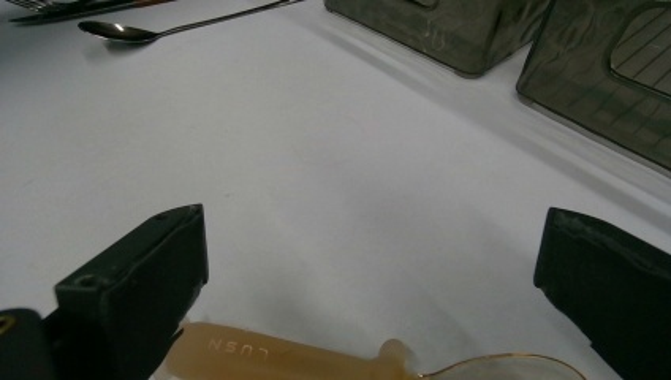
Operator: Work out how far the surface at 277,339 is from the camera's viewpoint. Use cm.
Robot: About 11.8cm
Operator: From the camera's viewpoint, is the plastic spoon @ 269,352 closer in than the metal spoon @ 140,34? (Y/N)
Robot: Y
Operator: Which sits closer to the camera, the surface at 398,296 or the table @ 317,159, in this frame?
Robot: The surface at 398,296
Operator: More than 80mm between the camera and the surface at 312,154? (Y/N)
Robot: Y
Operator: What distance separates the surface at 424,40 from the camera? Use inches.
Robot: About 8.5in
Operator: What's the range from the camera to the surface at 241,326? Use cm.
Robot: About 12.5cm
